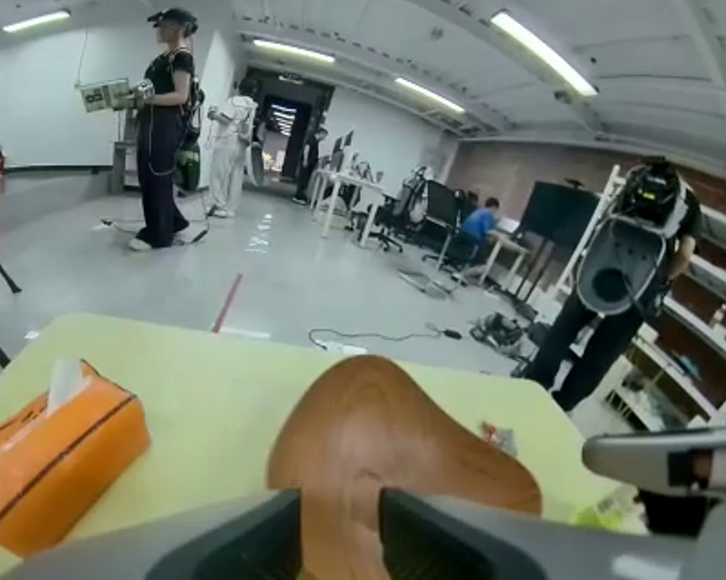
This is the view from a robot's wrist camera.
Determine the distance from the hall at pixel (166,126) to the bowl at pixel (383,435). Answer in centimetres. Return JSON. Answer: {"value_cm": 203.3}
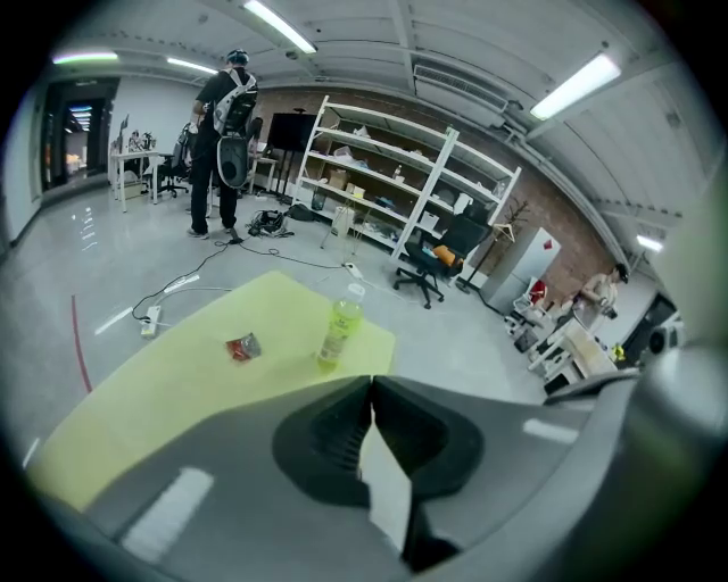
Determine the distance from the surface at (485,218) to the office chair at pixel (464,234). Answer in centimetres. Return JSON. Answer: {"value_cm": 26.4}
